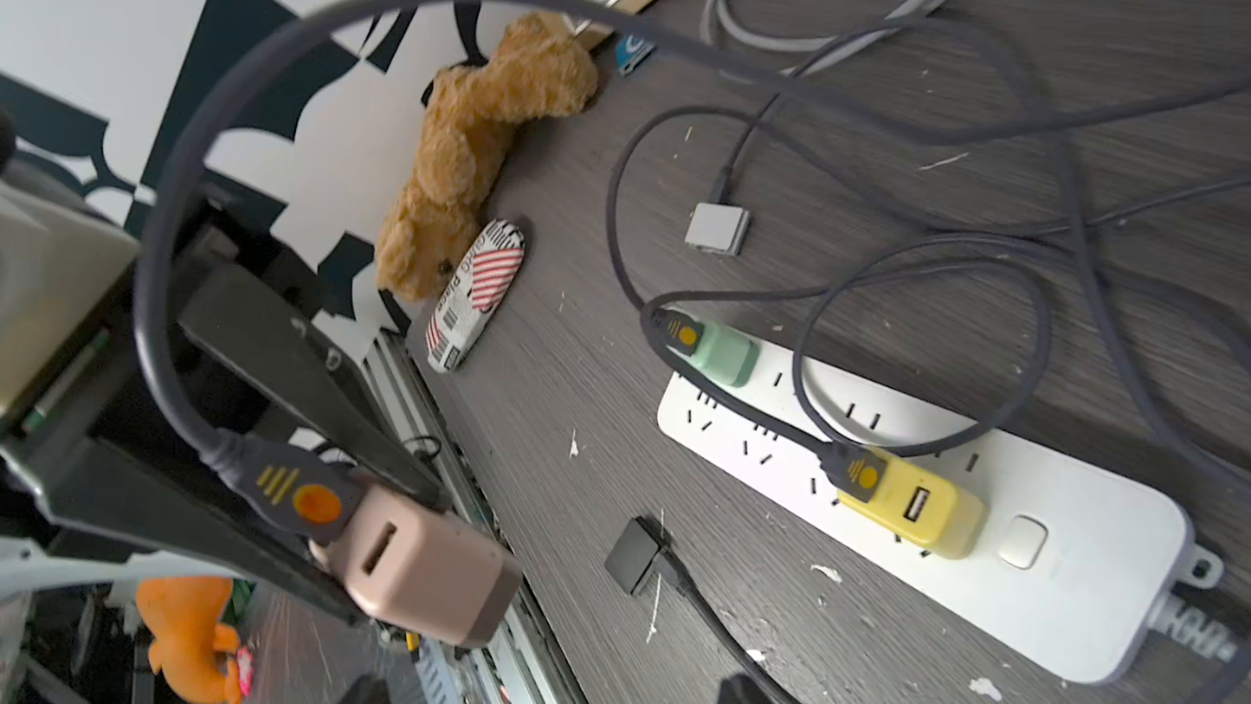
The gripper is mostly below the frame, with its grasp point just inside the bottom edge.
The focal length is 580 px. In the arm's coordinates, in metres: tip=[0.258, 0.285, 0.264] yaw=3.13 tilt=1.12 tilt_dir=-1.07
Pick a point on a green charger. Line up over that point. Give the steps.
Green charger: at (717, 347)
Where the gripper would land: (972, 678)
Gap right in the picture: about -0.062 m
Gap up in the picture: about 0.144 m
Picture right, in the arm's axes = (cos(yaw), sin(yaw)) = (cos(3.13), sin(3.13)) = (-1.000, 0.012)
Picture up, in the arm's axes = (-sin(yaw), cos(yaw)) = (-0.012, -1.000)
Move = gap right * picture right + gap up * picture up = -0.062 * (-1.000, 0.012) + 0.144 * (-0.012, -1.000) = (0.060, -0.145) m
Goal = tip + move = (0.258, 0.285) + (0.060, -0.145) = (0.318, 0.140) m
Distance to move = sqrt(0.060^2 + (-0.145)^2) = 0.157 m
Already lined up (within 0.02 m)? 0.157 >= 0.02, so no
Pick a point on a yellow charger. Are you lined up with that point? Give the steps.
Yellow charger: at (913, 502)
Where the gripper would land: (972, 678)
Gap right in the picture: about 0.013 m (as if seen from straight overhead; perspective puts the point's pixel left of the landing spot)
Gap up in the picture: about 0.057 m
Picture right, in the arm's axes = (cos(yaw), sin(yaw)) = (cos(3.13), sin(3.13)) = (-1.000, 0.012)
Picture up, in the arm's axes = (-sin(yaw), cos(yaw)) = (-0.012, -1.000)
Move = gap right * picture right + gap up * picture up = 0.013 * (-1.000, 0.012) + 0.057 * (-0.012, -1.000) = (-0.014, -0.057) m
Goal = tip + move = (0.258, 0.285) + (-0.014, -0.057) = (0.244, 0.228) m
Distance to move = sqrt((-0.014)^2 + (-0.057)^2) = 0.059 m
Lined up (within 0.02 m)? 0.059 >= 0.02, so no
